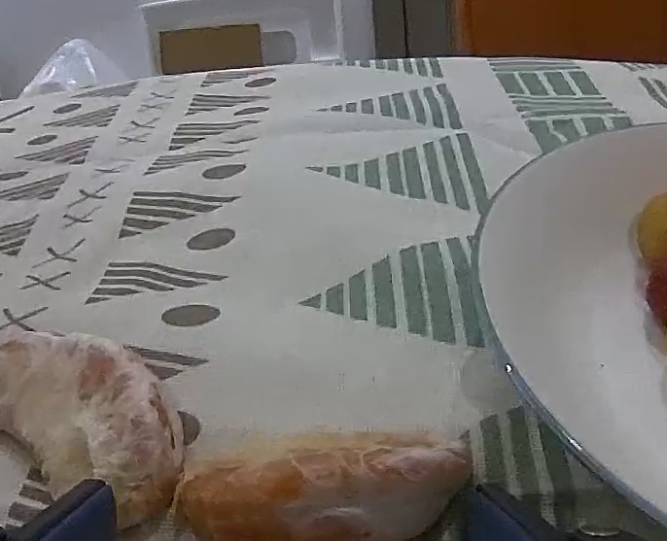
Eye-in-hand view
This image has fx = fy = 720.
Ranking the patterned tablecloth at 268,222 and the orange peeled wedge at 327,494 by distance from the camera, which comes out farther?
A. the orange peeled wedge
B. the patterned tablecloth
B
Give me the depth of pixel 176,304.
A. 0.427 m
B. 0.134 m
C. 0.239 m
C
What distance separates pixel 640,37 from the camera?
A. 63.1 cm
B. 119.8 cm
A
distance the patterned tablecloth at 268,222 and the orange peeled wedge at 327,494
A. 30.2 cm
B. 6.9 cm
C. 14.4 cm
C
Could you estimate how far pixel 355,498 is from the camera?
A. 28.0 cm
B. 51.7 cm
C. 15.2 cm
C
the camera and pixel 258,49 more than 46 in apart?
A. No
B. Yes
B
